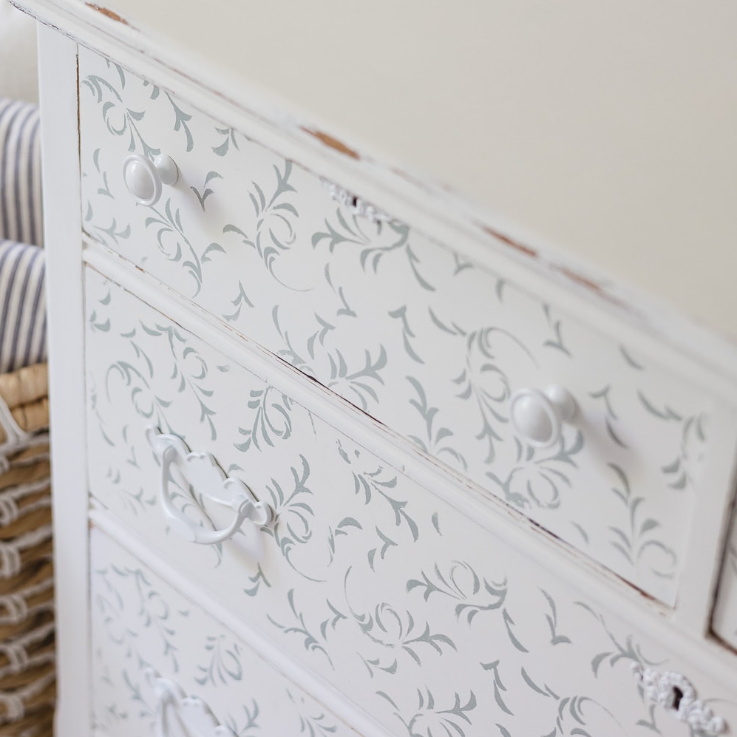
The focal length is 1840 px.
200 centimetres — is the spot at pixel (697, 126) closer than that to the camera?
yes
Please give distance of the top drawer near (403, 327) from the white round knob near (541, 415).
10.5 centimetres
Depth estimate for the white drawer handle near (206, 488), please.
120.9 centimetres
From this vantage point, how far off is the top drawer near (403, 327)?
101.3 centimetres
